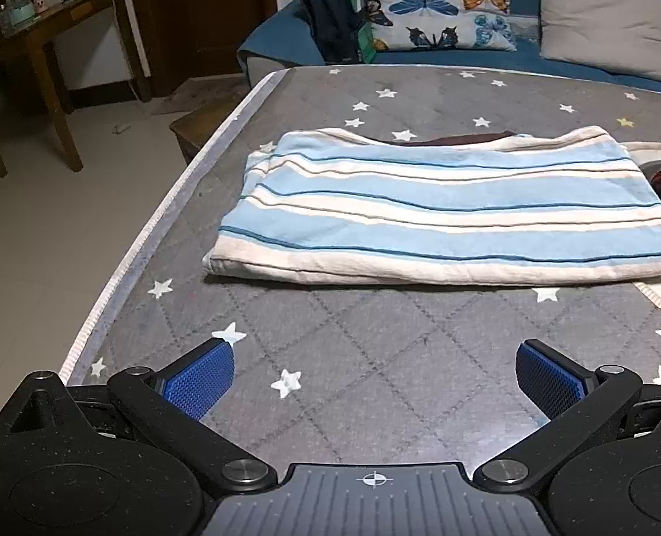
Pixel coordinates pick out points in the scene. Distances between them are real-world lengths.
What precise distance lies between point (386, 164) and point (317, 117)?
17.4 centimetres

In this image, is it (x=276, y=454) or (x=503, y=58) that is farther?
(x=503, y=58)

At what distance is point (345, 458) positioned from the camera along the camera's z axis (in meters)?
0.243

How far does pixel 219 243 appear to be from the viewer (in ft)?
1.100

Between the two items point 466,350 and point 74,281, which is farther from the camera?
point 74,281

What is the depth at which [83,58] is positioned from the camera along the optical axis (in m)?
2.319

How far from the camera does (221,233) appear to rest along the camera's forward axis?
1.105ft

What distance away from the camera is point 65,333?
1260 millimetres

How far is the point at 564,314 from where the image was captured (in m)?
0.289

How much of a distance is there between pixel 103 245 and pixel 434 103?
1.424m

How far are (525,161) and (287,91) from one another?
0.371 metres

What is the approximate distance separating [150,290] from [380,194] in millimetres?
217

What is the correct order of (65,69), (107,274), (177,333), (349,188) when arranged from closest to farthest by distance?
(177,333), (349,188), (107,274), (65,69)

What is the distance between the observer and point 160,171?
1836 millimetres

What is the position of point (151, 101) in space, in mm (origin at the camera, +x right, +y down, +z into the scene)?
(-1116, -988, 2420)

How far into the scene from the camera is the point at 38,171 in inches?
81.04

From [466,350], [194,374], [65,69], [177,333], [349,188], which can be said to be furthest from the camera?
[65,69]

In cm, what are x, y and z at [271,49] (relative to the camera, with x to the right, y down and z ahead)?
(-20.2, -68.9, 127.9)

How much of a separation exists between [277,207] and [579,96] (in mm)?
477

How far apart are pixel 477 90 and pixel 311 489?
1.979ft

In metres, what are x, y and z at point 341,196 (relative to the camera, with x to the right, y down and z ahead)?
(0.009, -0.061, 0.375)

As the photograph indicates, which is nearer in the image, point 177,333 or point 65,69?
point 177,333

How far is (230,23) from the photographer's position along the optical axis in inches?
90.12
